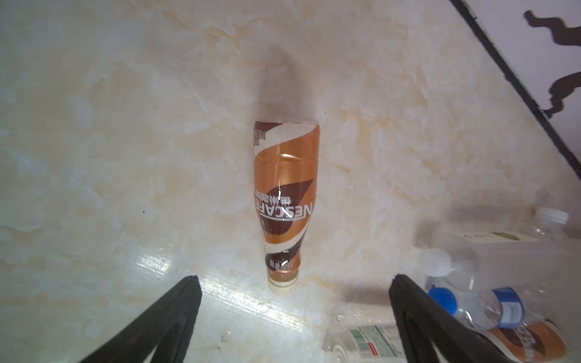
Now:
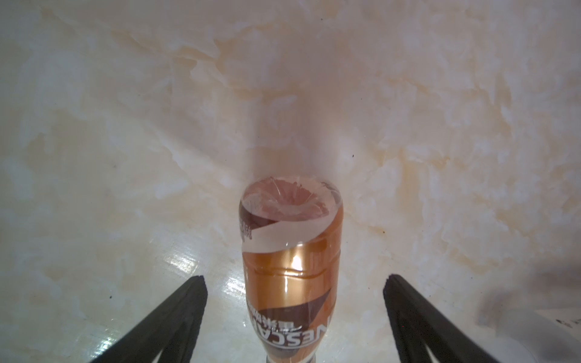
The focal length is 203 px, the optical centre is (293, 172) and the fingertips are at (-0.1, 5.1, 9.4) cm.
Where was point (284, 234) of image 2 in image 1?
[287, 131]
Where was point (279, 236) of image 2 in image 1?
[284, 132]
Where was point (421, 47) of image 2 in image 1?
[368, 42]
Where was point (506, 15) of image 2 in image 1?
[420, 28]
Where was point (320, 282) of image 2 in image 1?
[307, 171]
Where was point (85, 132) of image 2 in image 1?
[136, 80]
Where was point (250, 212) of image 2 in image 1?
[263, 122]
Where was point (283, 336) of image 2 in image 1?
[283, 209]
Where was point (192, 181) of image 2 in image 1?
[212, 122]
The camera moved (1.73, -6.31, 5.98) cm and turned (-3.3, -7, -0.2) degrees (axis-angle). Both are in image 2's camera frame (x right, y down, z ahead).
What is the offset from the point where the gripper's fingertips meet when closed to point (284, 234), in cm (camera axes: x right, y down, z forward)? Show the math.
Match in image 1: (287, 131)
Lens distortion: small
With the camera's turn undone = (287, 131) rotated by (3.3, 7, 0.2) degrees = (312, 118)
Disparity in y = 118 - 234 = -116 px
Pixels from centre = 118 - 172 = -54 px
Depth = (focal length * move down - pixels from centre * move ahead) / disparity = (203 * (-6.31) - (-54) * 5.98) / (-116) = (-1280.93 - (-322.92)) / (-116) = -958.01 / (-116) = 8.3 cm
Right of the camera = (x - centre x) * depth / focal length = (284 - 293) * 8.3 / 203 = -0.4 cm
Down from the camera = (y - centre y) * depth / focal length = (234 - 172) * 8.3 / 203 = 2.5 cm
Offset = (right, down, depth) - fingertips = (-0.4, 2.5, 8.3) - (-0.1, 5.1, 9.4) = (-0.3, -2.6, -1.1) cm
Between the fingers? no
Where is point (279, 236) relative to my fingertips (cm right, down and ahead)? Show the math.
Match in image 1: (284, 132)
Lens distortion: small
With the camera's turn undone = (284, 132) rotated by (3.3, 7, 0.2) degrees = (309, 120)
Disparity in y = 120 - 236 = -116 px
Pixels from centre = 120 - 172 = -52 px
Depth = (focal length * move down - pixels from centre * move ahead) / disparity = (203 * (-6.31) - (-52) * 5.98) / (-116) = (-1280.93 - (-310.96)) / (-116) = -969.97 / (-116) = 8.4 cm
Right of the camera ≈ -0.6 cm
Down from the camera ≈ 2.4 cm
Offset = (right, down, depth) - fingertips = (-0.6, 2.4, 8.4) - (-0.1, 5.1, 9.4) = (-0.5, -2.7, -1.0) cm
Between the fingers? no
